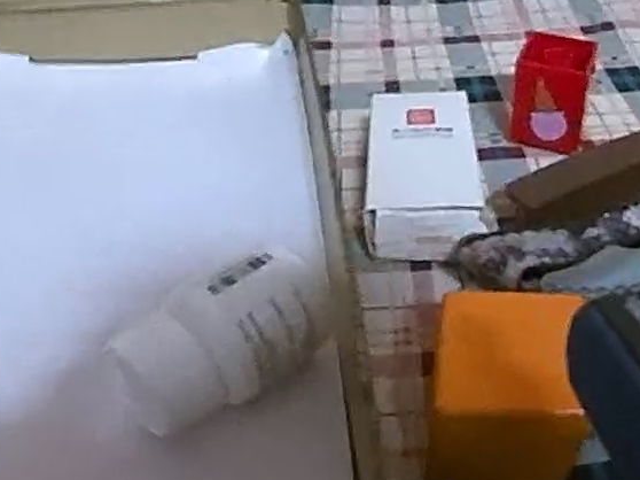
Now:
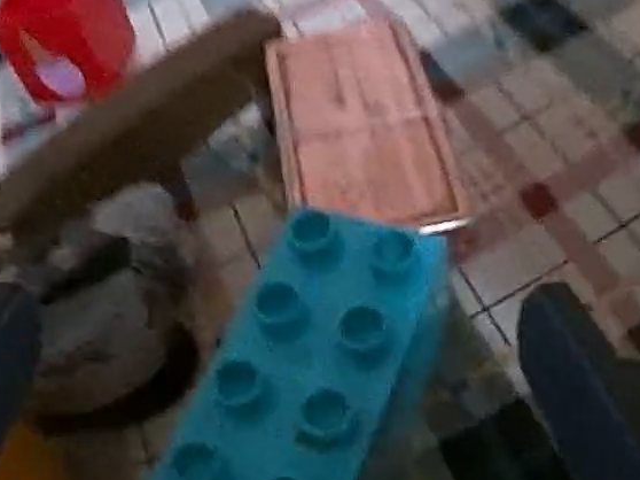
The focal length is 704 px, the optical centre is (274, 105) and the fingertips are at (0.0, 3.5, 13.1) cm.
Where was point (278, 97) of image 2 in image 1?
out of view
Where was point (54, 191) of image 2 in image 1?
[577, 194]
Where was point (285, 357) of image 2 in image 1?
out of view
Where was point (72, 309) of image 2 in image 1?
[610, 262]
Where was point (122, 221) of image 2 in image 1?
out of view
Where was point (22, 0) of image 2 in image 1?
[540, 53]
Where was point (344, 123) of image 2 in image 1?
out of view
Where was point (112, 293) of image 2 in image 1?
out of view
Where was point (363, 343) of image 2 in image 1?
out of view
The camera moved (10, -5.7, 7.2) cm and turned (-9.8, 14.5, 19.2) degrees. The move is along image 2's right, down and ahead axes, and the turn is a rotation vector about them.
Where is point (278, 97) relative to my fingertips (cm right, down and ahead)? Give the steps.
In image 1: out of view, so can't triangulate
Estimated depth: about 18.7 cm
Right of the camera = (x - centre x) * depth / focal length = (278 - 274) * 18.7 / 704 = 0.1 cm
Down from the camera = (y - centre y) * depth / focal length = (97 - 105) * 18.7 / 704 = -0.2 cm
Offset = (right, down, depth) - fingertips = (0.1, -0.2, 18.7) - (0.0, 3.5, 13.1) = (0.1, -3.7, 5.6) cm
If I closed now, would that point be between the fingertips? no
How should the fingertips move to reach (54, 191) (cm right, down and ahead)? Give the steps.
In image 1: (577, 194)
Lens distortion: too large to triangulate
Estimated depth: about 17.8 cm
Right of the camera: about -5.8 cm
Down from the camera: about 2.3 cm
Offset = (right, down, depth) - fingertips = (-5.8, 2.3, 17.8) - (0.0, 3.5, 13.1) = (-5.8, -1.2, 4.7) cm
If I closed now, would that point be between the fingertips? no
